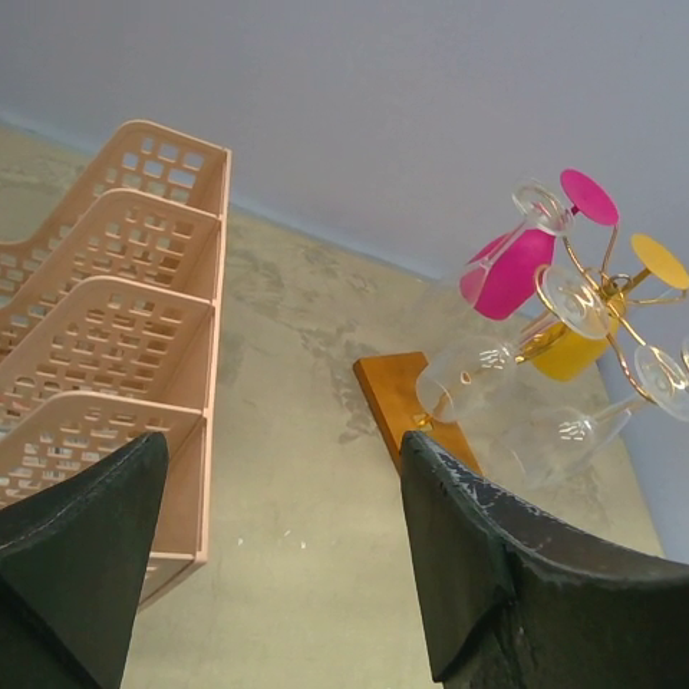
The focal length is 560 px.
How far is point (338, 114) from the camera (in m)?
0.745
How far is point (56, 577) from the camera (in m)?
0.082
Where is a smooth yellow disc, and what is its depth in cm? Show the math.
Pixel: (662, 264)
Opposite edges: (633, 235), (688, 289)
Span in the image = √((688 − 633)² + (289 − 235)²) = 77 px
Real span ≈ 7.6 cm
Depth = focal length × real span ÷ span in the image = 560 × 7.6 ÷ 77 = 55.3 cm
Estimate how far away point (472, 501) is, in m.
0.095
